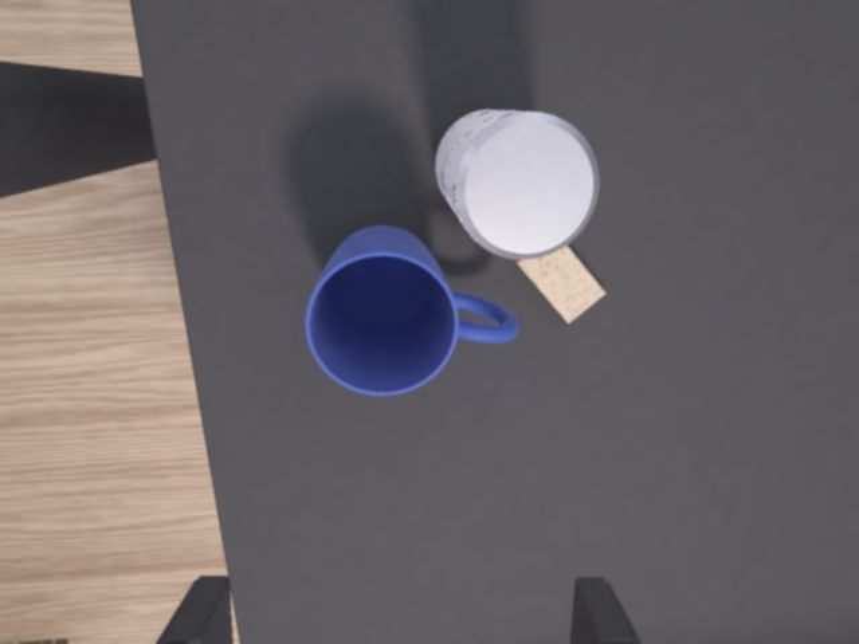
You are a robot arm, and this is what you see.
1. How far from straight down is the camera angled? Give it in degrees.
20°.
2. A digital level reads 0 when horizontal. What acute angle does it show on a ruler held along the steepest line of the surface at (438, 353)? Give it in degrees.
89°.
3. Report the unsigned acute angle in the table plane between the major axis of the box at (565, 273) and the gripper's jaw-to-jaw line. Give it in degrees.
48°.
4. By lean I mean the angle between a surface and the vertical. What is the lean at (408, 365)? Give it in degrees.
1°.
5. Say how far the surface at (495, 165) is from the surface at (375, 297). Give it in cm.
16.3 cm.
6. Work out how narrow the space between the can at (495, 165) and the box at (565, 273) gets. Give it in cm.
2.7 cm.
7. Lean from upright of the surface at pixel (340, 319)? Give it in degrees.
4°.
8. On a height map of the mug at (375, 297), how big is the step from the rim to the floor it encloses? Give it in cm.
9.4 cm.
